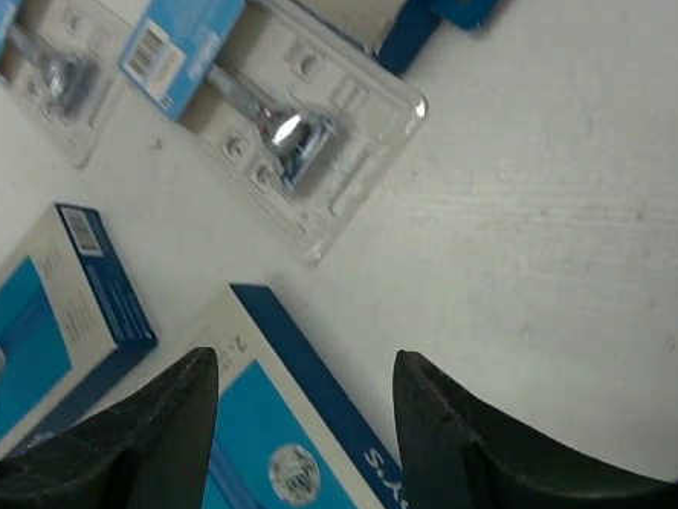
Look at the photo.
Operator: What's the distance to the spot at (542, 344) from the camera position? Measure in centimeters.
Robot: 25.6 centimeters
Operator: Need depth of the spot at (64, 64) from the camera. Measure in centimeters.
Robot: 41.2 centimeters
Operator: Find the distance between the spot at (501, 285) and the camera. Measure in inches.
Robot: 10.5 inches
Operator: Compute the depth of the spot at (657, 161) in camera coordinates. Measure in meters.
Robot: 0.241 meters
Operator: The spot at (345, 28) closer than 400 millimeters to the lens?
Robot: yes
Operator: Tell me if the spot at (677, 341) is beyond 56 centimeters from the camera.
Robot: no
